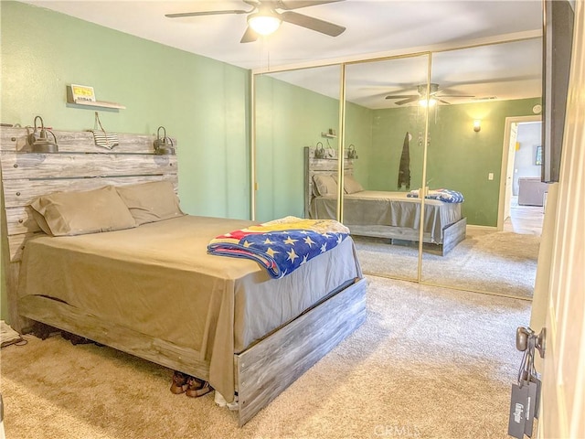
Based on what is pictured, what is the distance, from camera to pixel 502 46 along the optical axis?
367 cm

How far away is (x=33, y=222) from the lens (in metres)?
2.92

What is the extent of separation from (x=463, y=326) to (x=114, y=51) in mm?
3655

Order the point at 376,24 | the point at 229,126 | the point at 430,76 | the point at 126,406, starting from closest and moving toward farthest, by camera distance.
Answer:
the point at 126,406 → the point at 376,24 → the point at 430,76 → the point at 229,126

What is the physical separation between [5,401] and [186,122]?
2880 mm

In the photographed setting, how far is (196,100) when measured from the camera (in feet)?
14.1

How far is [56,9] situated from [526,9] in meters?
3.51

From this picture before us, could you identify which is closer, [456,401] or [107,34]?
[456,401]

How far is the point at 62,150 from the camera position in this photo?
3.06 meters

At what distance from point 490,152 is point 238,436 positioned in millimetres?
4086

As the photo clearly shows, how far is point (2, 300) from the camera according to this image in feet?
9.77

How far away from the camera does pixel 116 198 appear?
3.23 m

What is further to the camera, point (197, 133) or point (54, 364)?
point (197, 133)

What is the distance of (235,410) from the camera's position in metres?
2.07

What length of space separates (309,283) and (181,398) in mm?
953

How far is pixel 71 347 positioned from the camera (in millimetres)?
2787

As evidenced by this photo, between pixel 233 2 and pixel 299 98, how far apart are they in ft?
7.25

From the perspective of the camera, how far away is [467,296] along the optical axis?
3.84 m

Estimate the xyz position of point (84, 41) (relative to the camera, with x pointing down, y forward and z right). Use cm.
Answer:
(-143, 326, -167)

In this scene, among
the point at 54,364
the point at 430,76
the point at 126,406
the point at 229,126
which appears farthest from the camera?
the point at 229,126

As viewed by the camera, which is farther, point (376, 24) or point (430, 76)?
point (430, 76)

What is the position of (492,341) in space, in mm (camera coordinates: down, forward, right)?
(861, 2857, 1409)

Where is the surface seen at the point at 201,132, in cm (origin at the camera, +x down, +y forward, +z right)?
(-95, 439, -99)
